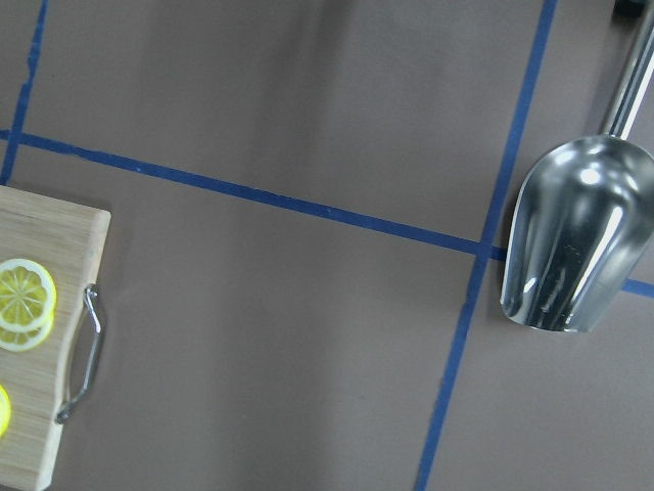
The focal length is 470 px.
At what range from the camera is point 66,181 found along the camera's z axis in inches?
15.63

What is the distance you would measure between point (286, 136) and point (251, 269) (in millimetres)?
112

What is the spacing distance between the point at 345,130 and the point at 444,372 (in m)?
0.21

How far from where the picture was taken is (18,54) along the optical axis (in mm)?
399

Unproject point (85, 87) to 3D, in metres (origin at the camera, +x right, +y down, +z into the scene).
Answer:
(-0.203, -0.131, 0.395)

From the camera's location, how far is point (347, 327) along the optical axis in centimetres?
38.3

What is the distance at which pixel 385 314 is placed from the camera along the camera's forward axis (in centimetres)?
38.0

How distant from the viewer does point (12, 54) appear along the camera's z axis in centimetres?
39.9

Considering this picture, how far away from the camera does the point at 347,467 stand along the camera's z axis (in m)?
0.38

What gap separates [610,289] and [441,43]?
22.6cm

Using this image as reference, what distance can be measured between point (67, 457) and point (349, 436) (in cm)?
24.1

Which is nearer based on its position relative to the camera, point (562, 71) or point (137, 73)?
point (562, 71)

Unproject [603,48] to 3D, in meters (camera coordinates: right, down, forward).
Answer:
(0.213, -0.151, 0.365)

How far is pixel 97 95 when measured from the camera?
39.4 cm

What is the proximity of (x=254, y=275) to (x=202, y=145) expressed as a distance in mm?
115

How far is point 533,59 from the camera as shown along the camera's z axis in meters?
0.37

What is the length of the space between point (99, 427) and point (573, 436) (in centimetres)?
38.7

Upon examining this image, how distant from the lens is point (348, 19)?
379mm

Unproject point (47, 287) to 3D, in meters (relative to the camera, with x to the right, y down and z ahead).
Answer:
(-0.223, 0.035, 0.375)

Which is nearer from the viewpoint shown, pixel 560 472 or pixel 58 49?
pixel 560 472
